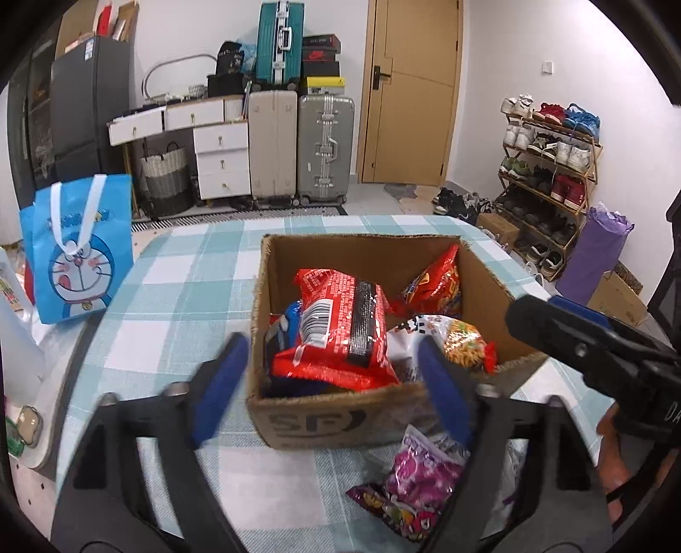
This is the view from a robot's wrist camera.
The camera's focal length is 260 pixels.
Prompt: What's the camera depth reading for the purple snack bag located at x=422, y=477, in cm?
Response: 11.9

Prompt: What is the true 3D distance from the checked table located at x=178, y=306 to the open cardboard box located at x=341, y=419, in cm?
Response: 27.0

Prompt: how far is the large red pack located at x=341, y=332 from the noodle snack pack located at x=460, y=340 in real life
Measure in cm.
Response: 7.6

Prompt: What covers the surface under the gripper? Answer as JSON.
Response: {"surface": "light blue and white checked tablecloth"}

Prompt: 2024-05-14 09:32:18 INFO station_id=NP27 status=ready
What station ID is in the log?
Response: The station ID in the log is NP27.

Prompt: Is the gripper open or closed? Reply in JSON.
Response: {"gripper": "open"}

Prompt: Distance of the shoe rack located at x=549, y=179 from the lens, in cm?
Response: 113.9

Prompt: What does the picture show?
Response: A gripper is held over a table with a cardboard box of snack packets and a purple snack bag in front of it, in a room with suitcases and a shoe rack.

